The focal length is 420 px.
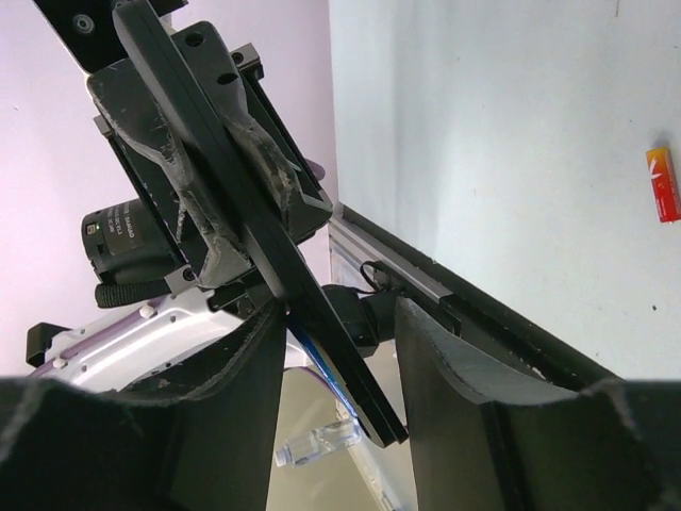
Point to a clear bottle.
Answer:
[319,441]

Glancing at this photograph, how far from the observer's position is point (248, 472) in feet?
0.30

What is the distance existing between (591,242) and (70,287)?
0.73m

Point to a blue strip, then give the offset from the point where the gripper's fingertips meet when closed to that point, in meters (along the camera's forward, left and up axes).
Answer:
(315,360), offset (-0.015, 0.008, -0.016)

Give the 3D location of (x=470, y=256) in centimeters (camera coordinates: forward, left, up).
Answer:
(42.8, -12.9, 0.2)

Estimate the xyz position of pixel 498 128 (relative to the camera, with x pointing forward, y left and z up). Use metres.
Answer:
(0.355, -0.131, 0.111)

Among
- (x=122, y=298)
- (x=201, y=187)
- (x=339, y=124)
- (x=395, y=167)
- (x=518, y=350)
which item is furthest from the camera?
(x=339, y=124)

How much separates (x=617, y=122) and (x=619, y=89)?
0.064 ft

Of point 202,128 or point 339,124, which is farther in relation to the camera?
point 339,124

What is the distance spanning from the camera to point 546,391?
0.07 m

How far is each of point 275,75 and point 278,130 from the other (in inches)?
21.36

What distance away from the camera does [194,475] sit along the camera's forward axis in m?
0.06

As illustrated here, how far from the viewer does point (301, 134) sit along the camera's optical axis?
0.72 m

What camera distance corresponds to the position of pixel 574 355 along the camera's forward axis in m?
0.33

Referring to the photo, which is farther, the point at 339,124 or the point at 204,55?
the point at 339,124

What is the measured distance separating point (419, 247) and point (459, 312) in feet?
0.33

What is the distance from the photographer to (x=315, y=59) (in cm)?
67.8

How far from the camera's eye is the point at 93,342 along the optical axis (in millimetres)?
346

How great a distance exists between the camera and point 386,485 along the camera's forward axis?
81.4cm
